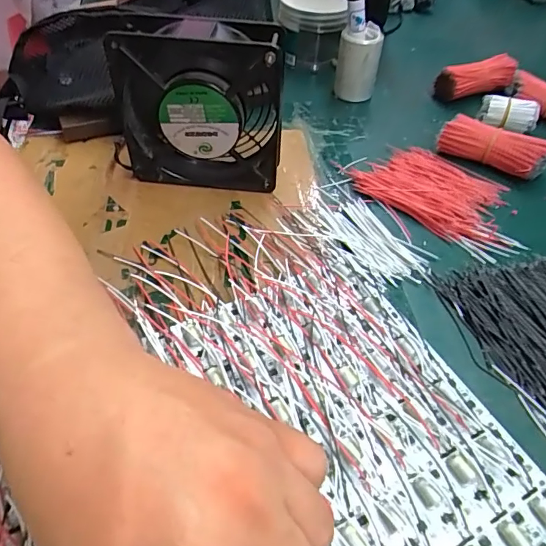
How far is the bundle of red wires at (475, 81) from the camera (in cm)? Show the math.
Opposite edges: (433, 87), (517, 67)
Real size ~ 9.5 cm
Size in the image = sqrt((517 - 433)**2 + (87 - 67)**2) = 86 px
Focal length ~ 460 px
Depth = focal length * real size / size in the image = 460 * 9.5 / 86 = 50.8 cm
